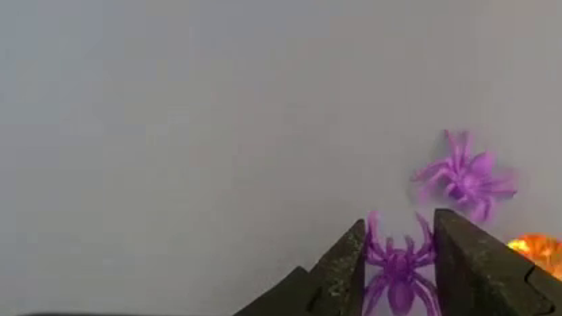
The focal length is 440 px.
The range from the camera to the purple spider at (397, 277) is 10.9 centimetres.
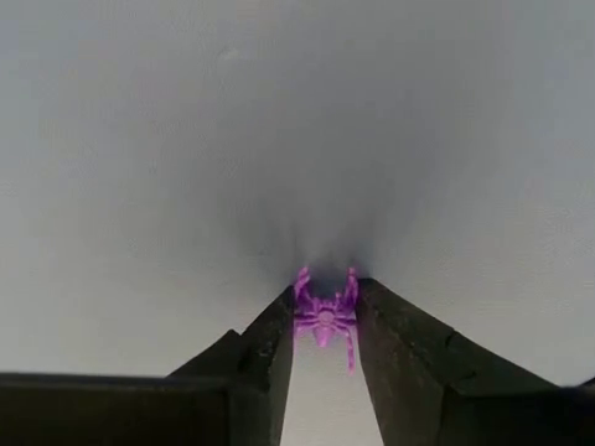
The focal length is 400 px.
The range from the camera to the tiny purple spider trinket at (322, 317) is 10.8 centimetres.
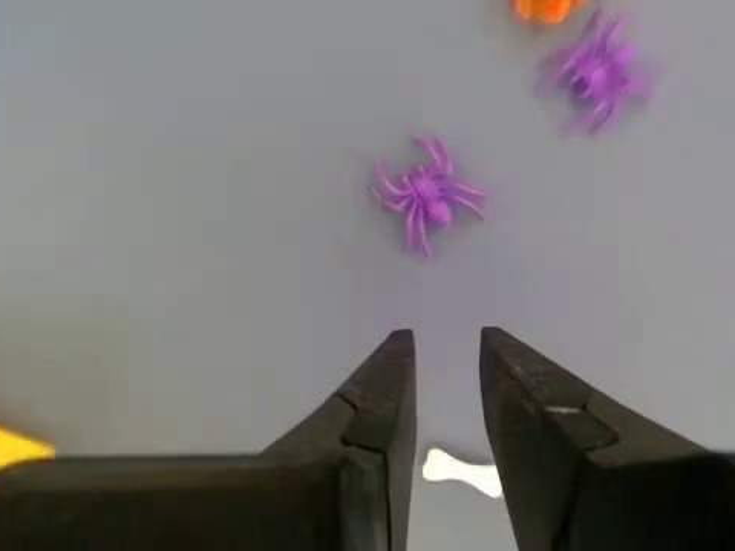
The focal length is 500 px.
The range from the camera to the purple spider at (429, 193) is 14.6 centimetres.
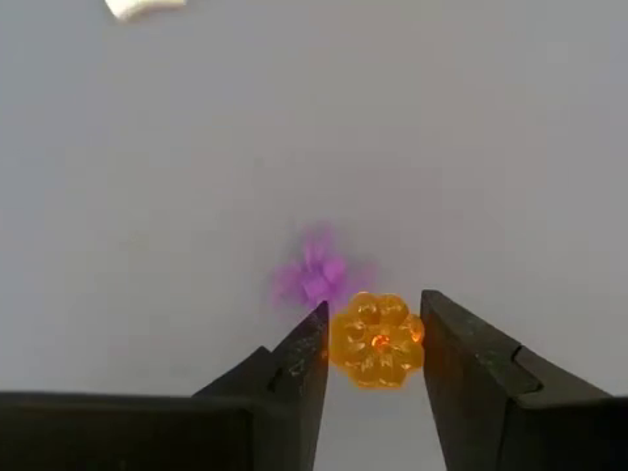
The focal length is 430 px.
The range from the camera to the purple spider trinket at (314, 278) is 13.3 centimetres.
